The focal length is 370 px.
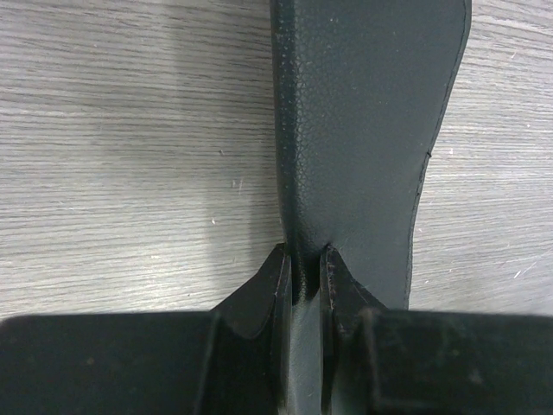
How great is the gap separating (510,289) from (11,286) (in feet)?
1.21

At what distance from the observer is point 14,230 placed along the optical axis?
0.504 feet

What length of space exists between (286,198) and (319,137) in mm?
25

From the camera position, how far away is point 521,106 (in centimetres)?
20.1

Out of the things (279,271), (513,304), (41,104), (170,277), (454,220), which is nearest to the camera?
(279,271)

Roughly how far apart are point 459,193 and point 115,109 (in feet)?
0.64

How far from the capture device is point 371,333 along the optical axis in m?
0.03

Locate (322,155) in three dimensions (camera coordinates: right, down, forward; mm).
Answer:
(16, -18, 129)

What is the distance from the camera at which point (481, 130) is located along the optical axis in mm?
202

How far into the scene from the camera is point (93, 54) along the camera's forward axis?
12.8cm

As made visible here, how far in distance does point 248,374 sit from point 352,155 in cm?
10.0

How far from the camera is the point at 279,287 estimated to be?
99 mm

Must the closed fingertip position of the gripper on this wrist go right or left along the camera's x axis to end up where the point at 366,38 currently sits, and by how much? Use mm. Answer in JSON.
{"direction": "right", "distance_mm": 20}

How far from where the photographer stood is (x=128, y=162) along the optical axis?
15.2 centimetres

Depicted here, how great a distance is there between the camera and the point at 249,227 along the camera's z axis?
0.19 meters

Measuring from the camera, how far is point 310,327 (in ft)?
0.53

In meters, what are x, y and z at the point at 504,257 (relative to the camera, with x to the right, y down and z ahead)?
(0.188, 0.041, 0.291)

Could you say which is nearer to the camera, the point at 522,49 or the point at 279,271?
the point at 279,271

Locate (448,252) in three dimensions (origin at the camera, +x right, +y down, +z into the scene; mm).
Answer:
(124, 32, 260)

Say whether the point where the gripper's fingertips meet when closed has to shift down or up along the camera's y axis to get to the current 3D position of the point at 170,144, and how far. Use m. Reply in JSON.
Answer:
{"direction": "up", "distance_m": 0.044}

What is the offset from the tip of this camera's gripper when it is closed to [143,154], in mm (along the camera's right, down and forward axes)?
(-62, -40, 3)

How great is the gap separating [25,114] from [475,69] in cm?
19.2

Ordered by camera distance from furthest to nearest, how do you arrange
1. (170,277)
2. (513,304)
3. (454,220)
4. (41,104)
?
1. (513,304)
2. (454,220)
3. (170,277)
4. (41,104)

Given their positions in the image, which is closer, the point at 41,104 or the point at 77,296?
the point at 41,104

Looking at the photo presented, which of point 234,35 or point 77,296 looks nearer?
point 234,35

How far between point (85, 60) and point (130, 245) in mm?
80

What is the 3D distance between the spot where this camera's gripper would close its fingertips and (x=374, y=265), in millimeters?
49
